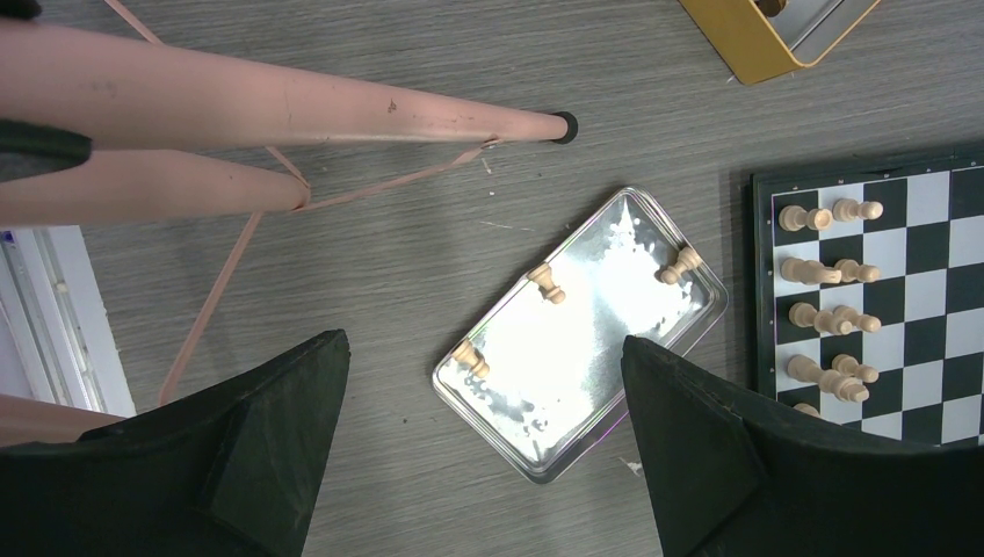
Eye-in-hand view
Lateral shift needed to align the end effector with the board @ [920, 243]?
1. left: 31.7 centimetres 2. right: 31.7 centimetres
2
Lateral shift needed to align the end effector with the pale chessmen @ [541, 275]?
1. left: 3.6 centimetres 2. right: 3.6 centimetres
2
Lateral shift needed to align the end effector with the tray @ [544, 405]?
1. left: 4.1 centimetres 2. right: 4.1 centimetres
2
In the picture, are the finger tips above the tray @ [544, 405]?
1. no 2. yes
2
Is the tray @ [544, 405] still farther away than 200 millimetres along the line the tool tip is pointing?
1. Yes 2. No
2
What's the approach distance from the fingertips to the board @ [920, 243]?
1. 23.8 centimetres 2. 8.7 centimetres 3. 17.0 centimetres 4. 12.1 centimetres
3
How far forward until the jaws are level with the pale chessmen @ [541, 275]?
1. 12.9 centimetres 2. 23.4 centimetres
1
